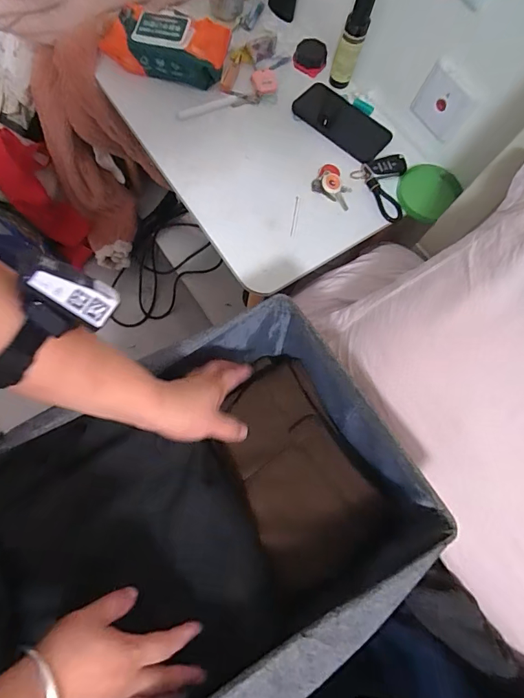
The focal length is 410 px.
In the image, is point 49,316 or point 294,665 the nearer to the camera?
point 49,316

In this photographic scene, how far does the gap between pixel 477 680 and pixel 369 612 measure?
176 mm

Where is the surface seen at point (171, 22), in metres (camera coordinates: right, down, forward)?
(-0.147, -0.522, 0.631)

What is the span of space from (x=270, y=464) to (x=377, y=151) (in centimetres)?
56.9

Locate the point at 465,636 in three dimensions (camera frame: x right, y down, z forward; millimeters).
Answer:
(206, 292, 454)

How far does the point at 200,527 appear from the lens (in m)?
0.454

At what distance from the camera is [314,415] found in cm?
51.7

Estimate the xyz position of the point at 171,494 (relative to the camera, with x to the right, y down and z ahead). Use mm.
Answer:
(-102, 161, 466)

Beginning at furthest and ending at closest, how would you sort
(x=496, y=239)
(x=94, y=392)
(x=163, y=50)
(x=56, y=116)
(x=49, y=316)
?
(x=56, y=116) > (x=163, y=50) > (x=496, y=239) > (x=94, y=392) > (x=49, y=316)

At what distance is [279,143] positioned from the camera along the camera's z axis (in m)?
0.682

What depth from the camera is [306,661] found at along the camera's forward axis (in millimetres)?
362

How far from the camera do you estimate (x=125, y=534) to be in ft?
1.521

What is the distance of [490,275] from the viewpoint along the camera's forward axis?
0.423 m

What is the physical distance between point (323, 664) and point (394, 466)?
18.0cm

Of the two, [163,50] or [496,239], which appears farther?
[163,50]

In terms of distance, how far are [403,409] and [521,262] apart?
0.187m

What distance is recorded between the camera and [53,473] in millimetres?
464

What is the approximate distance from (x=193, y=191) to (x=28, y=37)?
1.713 ft

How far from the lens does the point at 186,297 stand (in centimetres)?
107.2

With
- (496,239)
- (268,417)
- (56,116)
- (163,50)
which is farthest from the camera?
(56,116)

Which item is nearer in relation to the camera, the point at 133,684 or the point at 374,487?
the point at 133,684

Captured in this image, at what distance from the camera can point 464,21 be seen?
61.1 cm

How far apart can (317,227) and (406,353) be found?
0.268m
